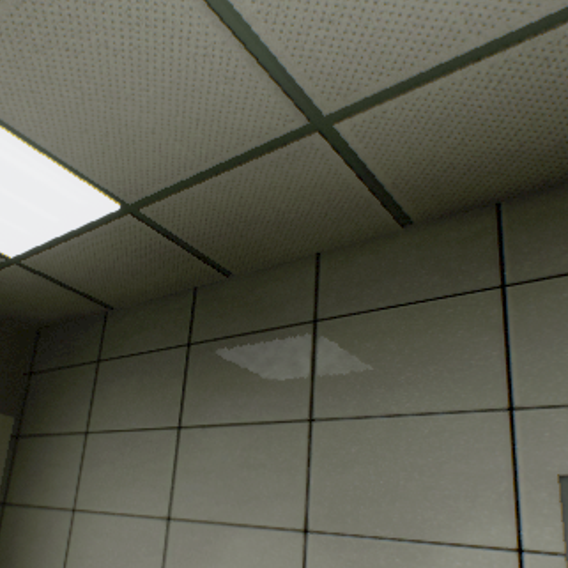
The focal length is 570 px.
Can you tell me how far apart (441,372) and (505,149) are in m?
0.84

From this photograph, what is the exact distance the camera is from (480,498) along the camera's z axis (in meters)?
2.10

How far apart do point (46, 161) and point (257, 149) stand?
88cm

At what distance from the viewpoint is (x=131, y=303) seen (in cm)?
362

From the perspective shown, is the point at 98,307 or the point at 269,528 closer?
the point at 269,528

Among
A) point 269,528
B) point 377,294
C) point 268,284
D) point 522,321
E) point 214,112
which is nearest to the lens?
point 214,112

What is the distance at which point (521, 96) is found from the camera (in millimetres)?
2043

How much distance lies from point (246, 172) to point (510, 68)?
3.11 feet

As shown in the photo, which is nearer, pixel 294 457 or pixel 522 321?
pixel 522 321

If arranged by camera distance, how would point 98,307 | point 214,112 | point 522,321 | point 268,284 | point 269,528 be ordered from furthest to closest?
point 98,307
point 268,284
point 269,528
point 522,321
point 214,112

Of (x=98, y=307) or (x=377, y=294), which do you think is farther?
(x=98, y=307)

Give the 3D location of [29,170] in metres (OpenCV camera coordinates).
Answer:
(-1.11, -0.48, 2.37)

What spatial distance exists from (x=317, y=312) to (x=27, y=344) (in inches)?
101

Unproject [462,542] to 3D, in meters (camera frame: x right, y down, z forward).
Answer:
(0.63, 0.93, 2.06)

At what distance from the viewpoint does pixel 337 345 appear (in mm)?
2678

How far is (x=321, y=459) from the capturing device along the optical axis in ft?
8.13

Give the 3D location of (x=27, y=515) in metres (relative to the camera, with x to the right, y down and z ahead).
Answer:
(-1.71, 1.55, 3.39)

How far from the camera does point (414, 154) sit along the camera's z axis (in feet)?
7.52

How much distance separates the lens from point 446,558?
2.06 meters

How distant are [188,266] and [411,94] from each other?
1.53 metres

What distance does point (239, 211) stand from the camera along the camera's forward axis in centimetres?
264

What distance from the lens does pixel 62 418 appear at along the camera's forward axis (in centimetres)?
358

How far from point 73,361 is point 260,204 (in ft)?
6.58
